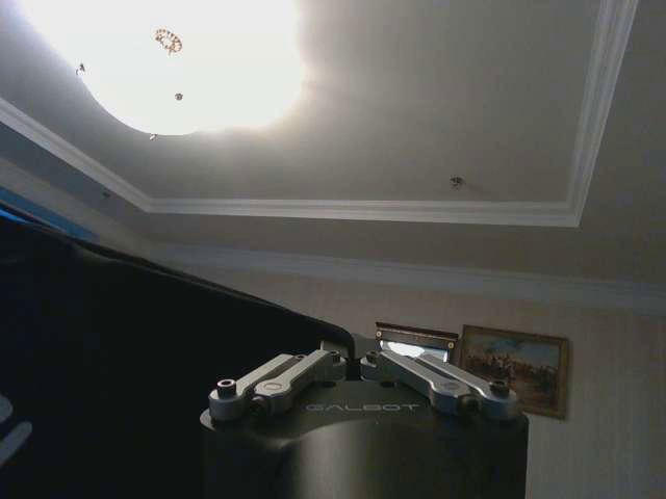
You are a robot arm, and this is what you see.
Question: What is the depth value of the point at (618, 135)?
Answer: Approximately 174.8 cm.

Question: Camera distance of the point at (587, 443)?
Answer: 278.5 cm.

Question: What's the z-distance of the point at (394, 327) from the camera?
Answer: I'd estimate 356.2 cm.

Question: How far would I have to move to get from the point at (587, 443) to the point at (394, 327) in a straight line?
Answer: I'd say 157.9 cm.

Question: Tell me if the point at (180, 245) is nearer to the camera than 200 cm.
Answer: no

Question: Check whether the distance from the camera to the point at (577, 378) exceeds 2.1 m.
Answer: yes

